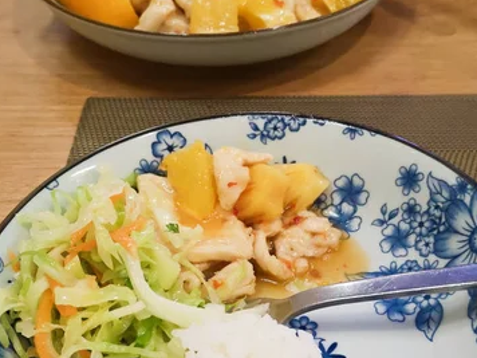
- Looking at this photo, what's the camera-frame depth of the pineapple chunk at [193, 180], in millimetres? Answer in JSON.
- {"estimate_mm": 438}
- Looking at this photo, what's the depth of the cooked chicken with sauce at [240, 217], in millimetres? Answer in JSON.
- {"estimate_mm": 451}
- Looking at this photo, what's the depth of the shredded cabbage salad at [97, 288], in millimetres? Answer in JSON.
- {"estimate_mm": 395}
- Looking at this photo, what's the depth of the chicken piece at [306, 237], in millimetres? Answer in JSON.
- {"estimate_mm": 448}
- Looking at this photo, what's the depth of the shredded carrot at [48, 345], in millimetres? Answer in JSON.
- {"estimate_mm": 386}
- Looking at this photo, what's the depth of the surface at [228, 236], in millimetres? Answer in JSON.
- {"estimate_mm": 440}
